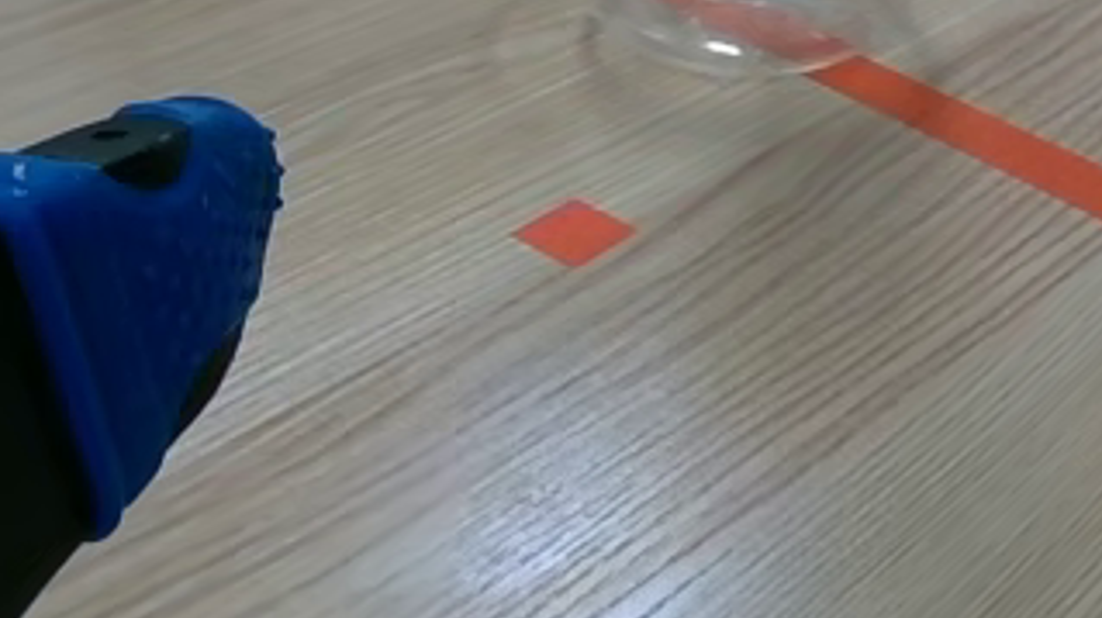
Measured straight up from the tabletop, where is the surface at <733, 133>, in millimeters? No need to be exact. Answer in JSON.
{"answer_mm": 0}
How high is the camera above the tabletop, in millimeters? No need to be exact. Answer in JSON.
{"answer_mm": 180}
